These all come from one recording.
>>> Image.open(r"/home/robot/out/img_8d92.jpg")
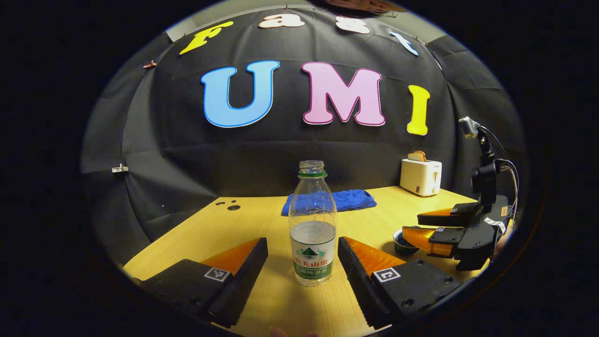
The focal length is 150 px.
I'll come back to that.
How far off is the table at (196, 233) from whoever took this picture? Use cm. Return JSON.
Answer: {"value_cm": 31.4}
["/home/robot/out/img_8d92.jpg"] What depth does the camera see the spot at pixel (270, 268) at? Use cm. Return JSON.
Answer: {"value_cm": 22.1}
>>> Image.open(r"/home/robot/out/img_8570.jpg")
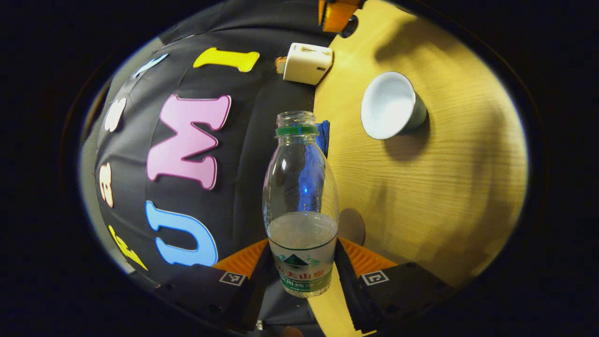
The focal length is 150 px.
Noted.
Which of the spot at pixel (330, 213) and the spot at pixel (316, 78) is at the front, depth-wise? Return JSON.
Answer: {"value": "spot at pixel (330, 213)"}
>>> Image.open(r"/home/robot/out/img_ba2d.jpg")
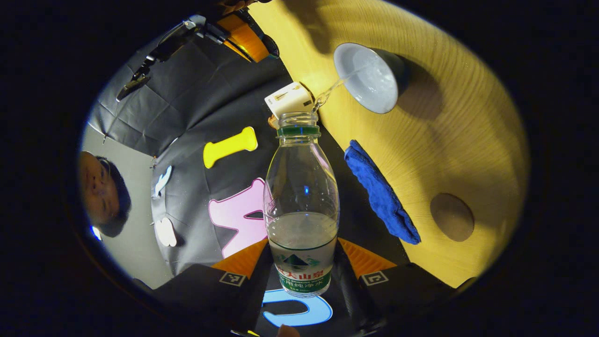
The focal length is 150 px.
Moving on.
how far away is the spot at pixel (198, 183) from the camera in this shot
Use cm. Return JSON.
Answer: {"value_cm": 57.3}
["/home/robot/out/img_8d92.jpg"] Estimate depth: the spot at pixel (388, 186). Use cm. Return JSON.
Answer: {"value_cm": 62.3}
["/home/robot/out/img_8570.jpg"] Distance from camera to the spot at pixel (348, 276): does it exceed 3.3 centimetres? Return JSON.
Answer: {"value": true}
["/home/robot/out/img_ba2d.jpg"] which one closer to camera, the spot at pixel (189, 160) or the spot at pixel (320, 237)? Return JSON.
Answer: {"value": "spot at pixel (320, 237)"}
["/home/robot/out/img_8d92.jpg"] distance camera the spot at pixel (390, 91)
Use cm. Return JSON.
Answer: {"value_cm": 48.8}
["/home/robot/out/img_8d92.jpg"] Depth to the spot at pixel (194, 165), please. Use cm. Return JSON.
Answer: {"value_cm": 52.5}
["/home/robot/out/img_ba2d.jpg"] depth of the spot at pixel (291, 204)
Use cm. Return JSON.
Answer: {"value_cm": 9.7}
